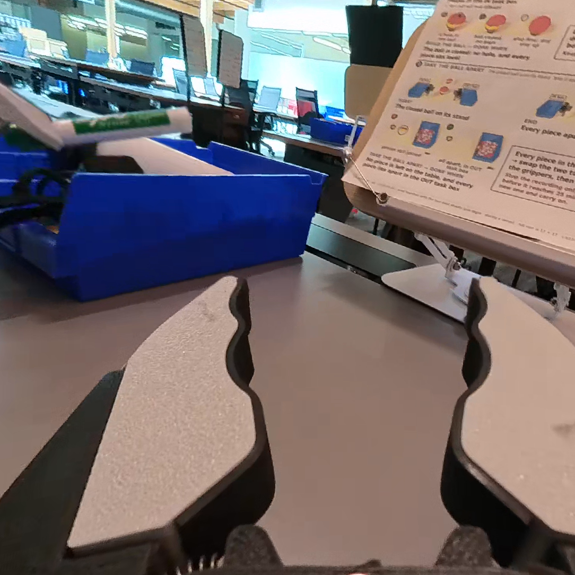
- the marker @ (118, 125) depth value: 14 in
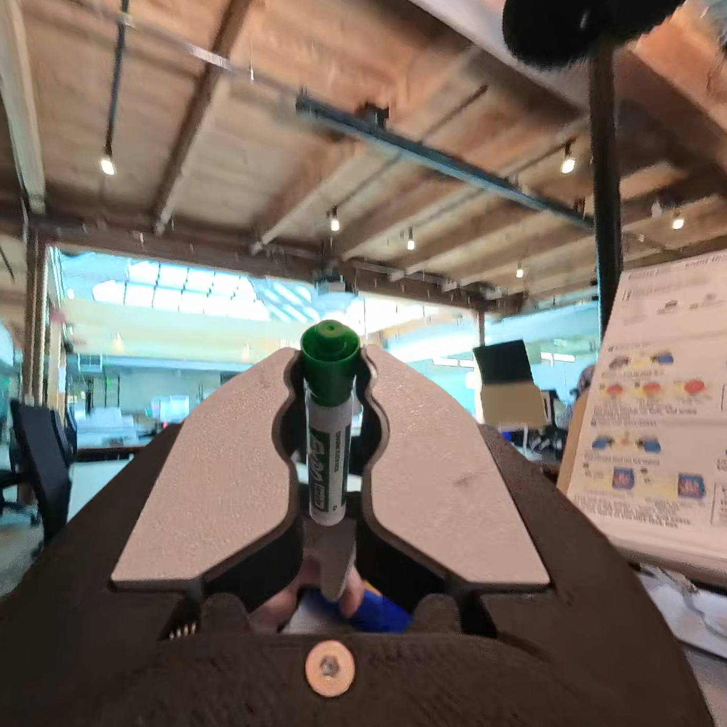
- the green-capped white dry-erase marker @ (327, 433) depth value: 6 in
